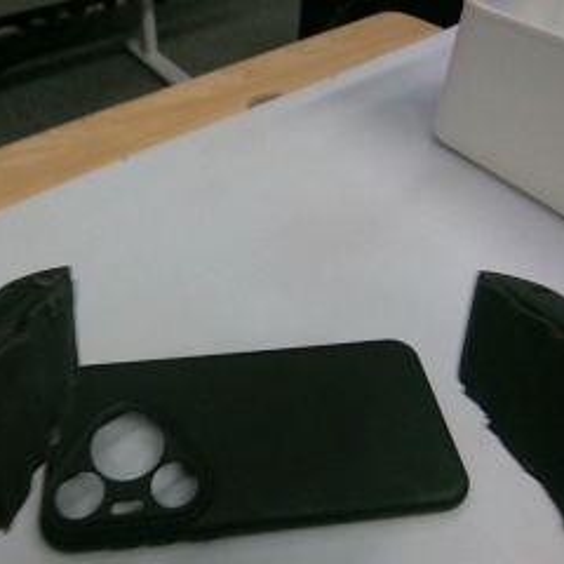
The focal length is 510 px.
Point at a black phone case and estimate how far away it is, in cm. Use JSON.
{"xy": [309, 438], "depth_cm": 20.6}
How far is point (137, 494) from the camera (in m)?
0.19
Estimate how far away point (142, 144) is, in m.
0.40
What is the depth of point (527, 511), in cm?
19.7
